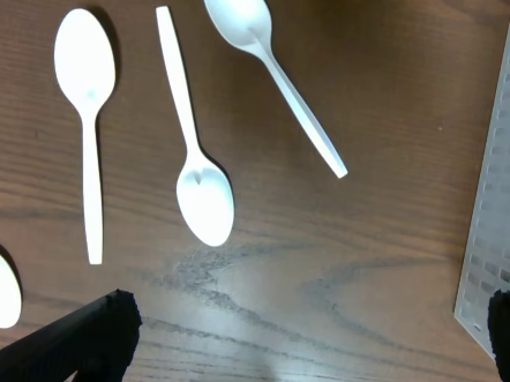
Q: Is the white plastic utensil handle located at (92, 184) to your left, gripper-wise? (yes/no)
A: yes
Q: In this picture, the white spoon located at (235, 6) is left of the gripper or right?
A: left
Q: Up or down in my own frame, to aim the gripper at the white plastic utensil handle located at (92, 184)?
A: down
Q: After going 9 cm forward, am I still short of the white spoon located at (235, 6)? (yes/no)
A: yes
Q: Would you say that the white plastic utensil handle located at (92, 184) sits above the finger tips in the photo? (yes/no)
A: yes
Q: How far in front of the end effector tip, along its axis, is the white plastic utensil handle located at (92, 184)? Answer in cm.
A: 15.7
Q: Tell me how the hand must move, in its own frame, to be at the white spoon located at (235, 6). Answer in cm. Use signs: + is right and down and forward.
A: (-5.1, -6.6, 21.1)
